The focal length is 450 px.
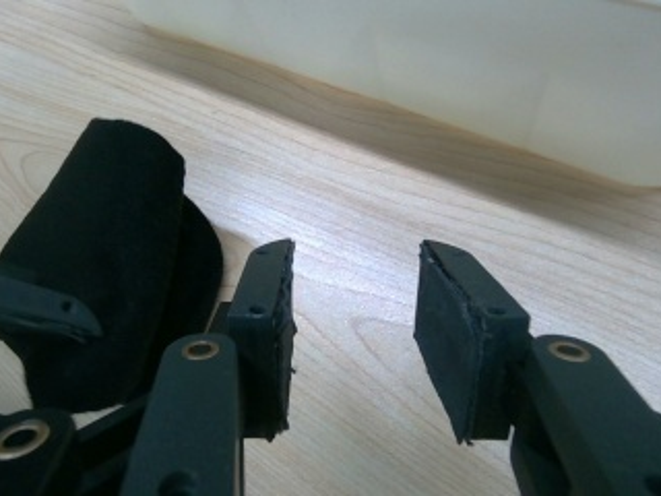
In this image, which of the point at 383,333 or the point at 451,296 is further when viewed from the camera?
the point at 383,333

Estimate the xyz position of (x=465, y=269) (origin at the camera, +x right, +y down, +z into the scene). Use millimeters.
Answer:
(26, 4, 86)

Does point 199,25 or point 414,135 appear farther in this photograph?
point 199,25

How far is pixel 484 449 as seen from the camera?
13.7cm

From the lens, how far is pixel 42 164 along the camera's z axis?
224 millimetres

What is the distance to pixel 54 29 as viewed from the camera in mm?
264

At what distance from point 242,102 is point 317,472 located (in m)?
0.159

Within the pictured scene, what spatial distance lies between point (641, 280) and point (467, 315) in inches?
4.03

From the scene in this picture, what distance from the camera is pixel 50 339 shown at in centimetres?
12.3

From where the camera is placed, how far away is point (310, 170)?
0.187m

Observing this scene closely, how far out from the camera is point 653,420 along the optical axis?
0.181 feet

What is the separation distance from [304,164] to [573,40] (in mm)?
106

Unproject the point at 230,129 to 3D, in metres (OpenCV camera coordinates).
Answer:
(-0.046, -0.055, 0.205)

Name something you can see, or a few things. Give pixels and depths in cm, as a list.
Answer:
- white box (498, 83): 13.9 cm

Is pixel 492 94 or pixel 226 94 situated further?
pixel 226 94

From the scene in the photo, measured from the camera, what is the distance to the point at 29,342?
12.3 cm

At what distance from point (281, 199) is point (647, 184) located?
0.129 meters

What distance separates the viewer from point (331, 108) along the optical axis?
0.644 feet
